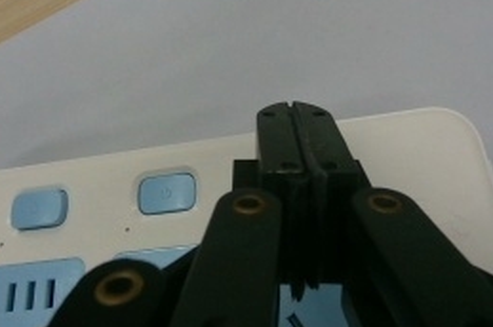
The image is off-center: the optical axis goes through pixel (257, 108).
**Question:** Estimate where the blue switch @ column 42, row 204 is relative to the camera in 3D, returning x, y, z in m with axes x right, y forward, z up.
**Answer:** (-0.067, 0.128, -0.030)

**Question:** in camera coordinates (x right, y forward, z up), what is the position of the white power strip? use m.
**Answer:** (0.045, 0.116, -0.011)

